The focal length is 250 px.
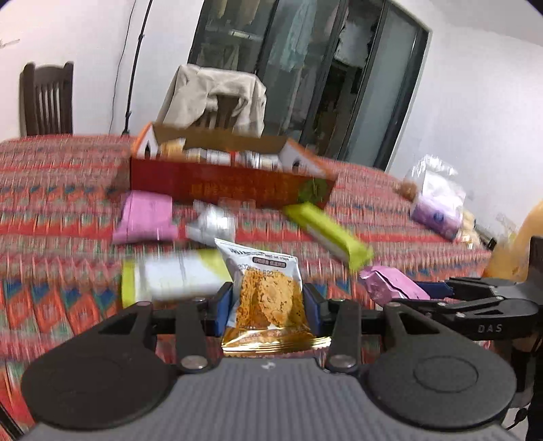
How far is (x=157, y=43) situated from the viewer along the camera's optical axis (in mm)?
1263

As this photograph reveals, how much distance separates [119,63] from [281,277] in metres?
1.77

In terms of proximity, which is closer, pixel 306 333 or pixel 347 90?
pixel 306 333

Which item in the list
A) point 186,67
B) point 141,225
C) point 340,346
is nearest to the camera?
point 340,346

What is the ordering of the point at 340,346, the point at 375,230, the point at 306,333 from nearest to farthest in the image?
the point at 340,346 → the point at 306,333 → the point at 375,230

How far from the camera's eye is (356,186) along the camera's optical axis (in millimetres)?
633

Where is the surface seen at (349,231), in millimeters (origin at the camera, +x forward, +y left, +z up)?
(401, -131, -9)

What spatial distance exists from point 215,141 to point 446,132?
2658 millimetres

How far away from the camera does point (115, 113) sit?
136.6 centimetres

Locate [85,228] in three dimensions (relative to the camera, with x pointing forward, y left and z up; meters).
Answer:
(0.240, 0.216, -0.003)

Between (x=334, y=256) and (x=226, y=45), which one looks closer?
(x=334, y=256)

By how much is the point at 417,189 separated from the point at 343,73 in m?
2.80

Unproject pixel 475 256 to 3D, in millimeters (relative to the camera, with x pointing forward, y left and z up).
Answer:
(471, -512, -77)

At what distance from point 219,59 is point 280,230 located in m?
1.98

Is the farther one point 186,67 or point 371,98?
point 371,98

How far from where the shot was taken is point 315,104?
6.767ft

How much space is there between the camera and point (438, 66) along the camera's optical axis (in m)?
1.93

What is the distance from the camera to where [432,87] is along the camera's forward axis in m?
2.06

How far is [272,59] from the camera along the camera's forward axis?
206.6 cm

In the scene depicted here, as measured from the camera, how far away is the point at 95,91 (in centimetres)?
101.9

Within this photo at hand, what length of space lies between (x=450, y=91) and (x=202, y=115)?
8.423ft

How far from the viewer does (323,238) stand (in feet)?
1.13

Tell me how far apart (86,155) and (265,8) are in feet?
6.74
